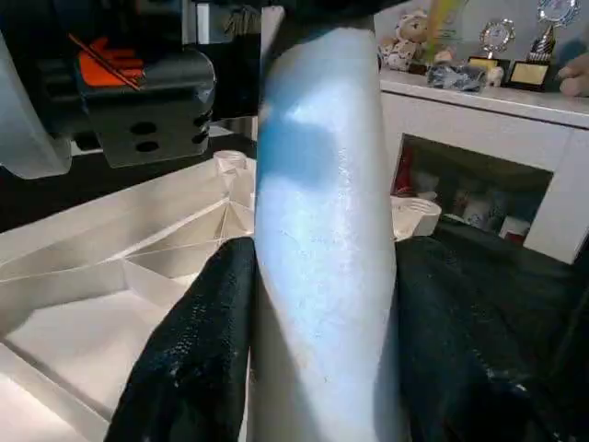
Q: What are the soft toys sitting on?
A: The soft toys are on top of the white cabinet.
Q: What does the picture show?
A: A black gripper holds a thick white tube in front of a white ribbed plastic piece, with a robot arm at the left and a white cabinet with trophies and soft toys behind.
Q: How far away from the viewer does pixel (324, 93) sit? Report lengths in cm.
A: 10
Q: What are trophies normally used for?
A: Awarding achievements
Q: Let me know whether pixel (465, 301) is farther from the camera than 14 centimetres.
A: No.
